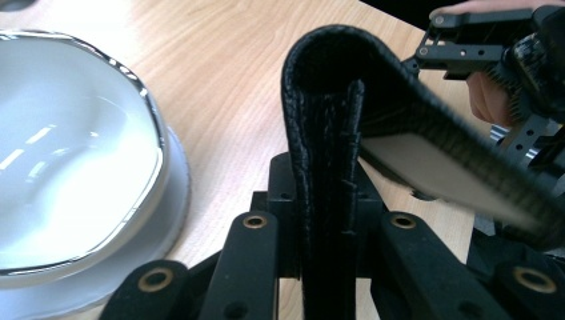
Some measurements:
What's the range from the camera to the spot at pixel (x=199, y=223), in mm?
225 millimetres.
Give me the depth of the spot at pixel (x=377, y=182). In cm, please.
26.4 centimetres.
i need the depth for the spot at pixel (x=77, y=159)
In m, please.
0.215 metres.
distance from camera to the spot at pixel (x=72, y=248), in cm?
17.9 centimetres.
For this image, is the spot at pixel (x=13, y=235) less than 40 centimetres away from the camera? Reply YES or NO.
YES.
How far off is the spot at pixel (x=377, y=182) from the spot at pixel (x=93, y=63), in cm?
23.4 centimetres.
